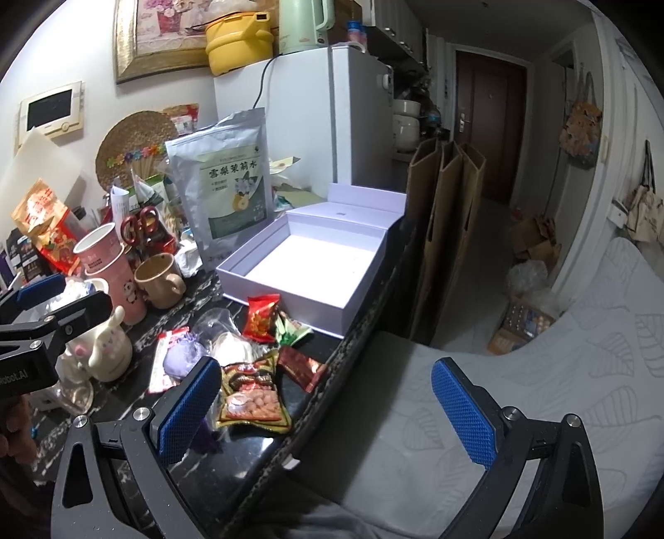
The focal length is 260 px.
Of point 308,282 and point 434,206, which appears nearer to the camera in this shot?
point 308,282

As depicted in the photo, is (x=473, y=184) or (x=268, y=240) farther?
(x=473, y=184)

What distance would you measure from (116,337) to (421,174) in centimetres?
78.2

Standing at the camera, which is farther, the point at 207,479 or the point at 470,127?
the point at 470,127

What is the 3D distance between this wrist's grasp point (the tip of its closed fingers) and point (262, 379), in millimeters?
164

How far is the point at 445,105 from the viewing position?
2227mm

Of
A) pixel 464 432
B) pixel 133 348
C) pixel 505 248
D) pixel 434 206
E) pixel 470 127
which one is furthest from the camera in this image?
pixel 470 127

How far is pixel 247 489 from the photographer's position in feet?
0.634

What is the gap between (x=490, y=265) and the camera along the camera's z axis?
1.655 m

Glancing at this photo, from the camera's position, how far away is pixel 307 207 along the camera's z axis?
588 mm

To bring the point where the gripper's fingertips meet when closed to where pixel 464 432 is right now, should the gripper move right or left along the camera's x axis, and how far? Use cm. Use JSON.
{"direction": "right", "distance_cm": 5.0}

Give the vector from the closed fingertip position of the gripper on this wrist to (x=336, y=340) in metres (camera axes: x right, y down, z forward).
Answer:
(0.012, 0.041, 0.214)

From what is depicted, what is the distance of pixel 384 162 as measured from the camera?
2.924ft

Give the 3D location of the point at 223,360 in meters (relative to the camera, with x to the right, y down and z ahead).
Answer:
(-0.133, 0.099, 0.300)

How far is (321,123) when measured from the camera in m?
0.590

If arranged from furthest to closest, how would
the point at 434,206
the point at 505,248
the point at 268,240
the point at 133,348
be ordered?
the point at 505,248 > the point at 434,206 > the point at 268,240 > the point at 133,348

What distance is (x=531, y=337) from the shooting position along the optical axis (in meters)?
0.869

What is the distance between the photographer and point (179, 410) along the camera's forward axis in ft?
0.231

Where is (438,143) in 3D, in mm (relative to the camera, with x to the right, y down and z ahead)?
(521, -653, 985)

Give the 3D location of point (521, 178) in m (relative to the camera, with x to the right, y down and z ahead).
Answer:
(2.404, -1.293, 2.287)

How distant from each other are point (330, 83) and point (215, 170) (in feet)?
1.287

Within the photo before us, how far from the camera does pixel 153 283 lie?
13.84 inches

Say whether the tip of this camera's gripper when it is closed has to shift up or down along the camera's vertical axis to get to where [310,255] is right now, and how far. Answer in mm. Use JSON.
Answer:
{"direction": "up", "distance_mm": 91}

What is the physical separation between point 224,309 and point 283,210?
12.36 inches

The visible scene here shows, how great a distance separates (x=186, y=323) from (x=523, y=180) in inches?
138.32

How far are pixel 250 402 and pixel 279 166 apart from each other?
60.1cm

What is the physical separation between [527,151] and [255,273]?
3383 mm
